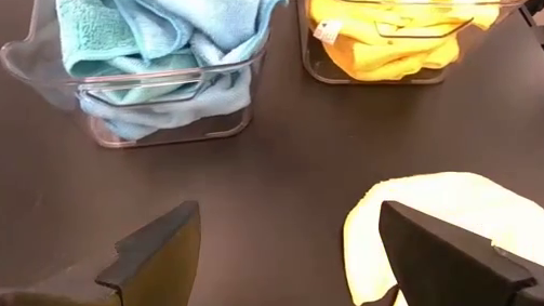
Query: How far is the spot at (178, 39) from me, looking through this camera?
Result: ~215 mm.
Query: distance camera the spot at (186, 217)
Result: ~92 mm.
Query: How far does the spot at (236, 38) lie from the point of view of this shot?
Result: ~221 mm.
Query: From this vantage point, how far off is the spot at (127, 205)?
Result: ~279 mm.
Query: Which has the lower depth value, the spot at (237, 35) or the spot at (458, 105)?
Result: The spot at (237, 35).
